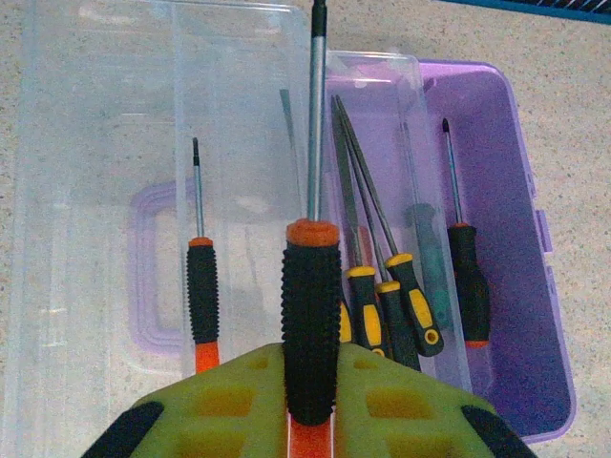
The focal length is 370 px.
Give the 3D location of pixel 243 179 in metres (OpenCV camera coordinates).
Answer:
(-0.049, -0.039, 0.299)

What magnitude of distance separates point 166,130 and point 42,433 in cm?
22.8

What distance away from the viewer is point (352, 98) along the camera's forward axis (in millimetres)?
252

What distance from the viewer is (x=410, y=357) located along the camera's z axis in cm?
20.4

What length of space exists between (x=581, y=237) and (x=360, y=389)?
0.388 meters

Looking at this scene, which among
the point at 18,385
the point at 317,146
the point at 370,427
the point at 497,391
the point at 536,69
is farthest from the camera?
the point at 536,69

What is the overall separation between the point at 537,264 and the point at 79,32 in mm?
394

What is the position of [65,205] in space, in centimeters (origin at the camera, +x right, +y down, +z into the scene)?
(-17.6, -1.7, 27.0)

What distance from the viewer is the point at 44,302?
255mm

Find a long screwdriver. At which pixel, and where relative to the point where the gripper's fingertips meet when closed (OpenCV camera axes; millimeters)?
[311,306], offset (0, -17, -13)

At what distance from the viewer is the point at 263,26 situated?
0.196 m

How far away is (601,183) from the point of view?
0.375 metres

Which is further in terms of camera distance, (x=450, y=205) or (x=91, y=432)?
(x=450, y=205)

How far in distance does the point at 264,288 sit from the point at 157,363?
0.092 m

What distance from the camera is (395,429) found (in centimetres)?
5.7

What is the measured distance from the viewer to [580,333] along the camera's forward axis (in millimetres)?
336

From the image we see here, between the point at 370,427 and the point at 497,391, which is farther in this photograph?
the point at 497,391

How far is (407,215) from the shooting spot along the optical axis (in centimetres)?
32.0
